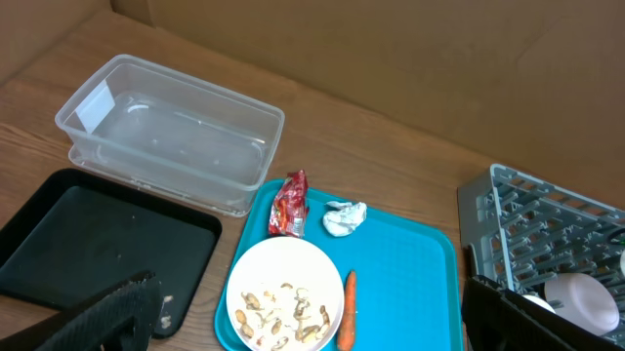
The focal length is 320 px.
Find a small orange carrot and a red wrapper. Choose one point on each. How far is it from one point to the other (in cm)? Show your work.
Small orange carrot: at (346, 331), depth ≈ 48.2 cm
Red wrapper: at (289, 210), depth ≈ 56.8 cm
Offset across the image ≈ 19.9 cm
Depth offset = 56.8 − 48.2 = 8.6 cm
Distance = √(offset across the image² + depth offset²) = √(19.9² + 8.6²) = 21.7 cm
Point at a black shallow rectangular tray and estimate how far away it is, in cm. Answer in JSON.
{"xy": [94, 232], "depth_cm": 47.7}
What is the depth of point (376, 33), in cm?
65.8
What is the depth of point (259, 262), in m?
0.51
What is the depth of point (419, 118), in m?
0.80
